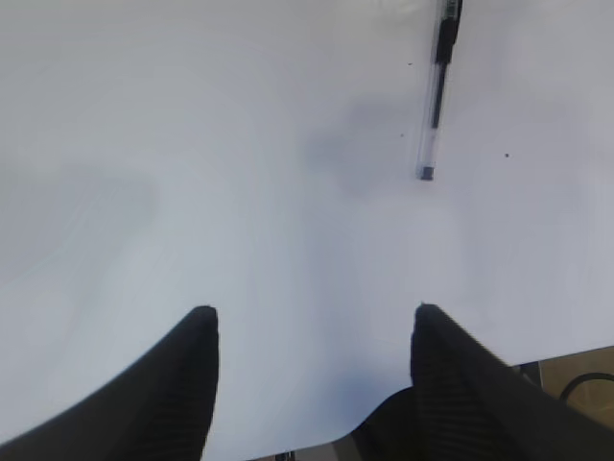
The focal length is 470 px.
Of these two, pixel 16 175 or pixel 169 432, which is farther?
pixel 16 175

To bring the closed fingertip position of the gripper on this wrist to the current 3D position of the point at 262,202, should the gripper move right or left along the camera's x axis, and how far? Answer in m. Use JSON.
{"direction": "left", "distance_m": 0.033}

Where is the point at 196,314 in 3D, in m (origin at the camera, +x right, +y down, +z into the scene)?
(-0.026, 0.023, 0.111)

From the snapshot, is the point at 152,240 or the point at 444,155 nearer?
the point at 152,240

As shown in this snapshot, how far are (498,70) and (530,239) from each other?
0.405 feet

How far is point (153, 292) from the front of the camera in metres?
0.310

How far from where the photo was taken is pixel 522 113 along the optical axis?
34.3 centimetres

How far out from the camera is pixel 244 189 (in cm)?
32.0

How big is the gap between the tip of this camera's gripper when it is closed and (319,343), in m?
0.206

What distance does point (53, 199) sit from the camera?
0.307 m

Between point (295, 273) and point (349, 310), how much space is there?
45mm

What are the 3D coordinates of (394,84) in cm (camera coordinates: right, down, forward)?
(6.2, -9.2, 33.4)

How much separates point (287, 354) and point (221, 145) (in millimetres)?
147

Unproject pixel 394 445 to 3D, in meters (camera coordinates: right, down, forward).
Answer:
(0.058, 0.153, 0.317)

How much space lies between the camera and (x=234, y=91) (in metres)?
0.323

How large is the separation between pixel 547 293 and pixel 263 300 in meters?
0.200

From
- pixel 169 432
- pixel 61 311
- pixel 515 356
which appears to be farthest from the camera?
pixel 515 356

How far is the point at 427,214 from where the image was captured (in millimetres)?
331

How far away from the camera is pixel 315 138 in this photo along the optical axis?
12.85 inches

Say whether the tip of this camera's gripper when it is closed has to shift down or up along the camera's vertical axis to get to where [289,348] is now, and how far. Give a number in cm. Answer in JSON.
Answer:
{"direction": "down", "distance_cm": 5.7}

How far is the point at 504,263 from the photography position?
0.335 metres

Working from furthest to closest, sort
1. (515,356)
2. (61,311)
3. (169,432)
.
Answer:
(515,356)
(61,311)
(169,432)

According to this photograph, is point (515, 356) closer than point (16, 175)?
No

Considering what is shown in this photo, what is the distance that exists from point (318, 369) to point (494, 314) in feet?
0.423

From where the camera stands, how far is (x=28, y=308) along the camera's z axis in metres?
0.302

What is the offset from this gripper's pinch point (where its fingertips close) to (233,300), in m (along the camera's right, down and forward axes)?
(-0.052, 0.025, 0.194)
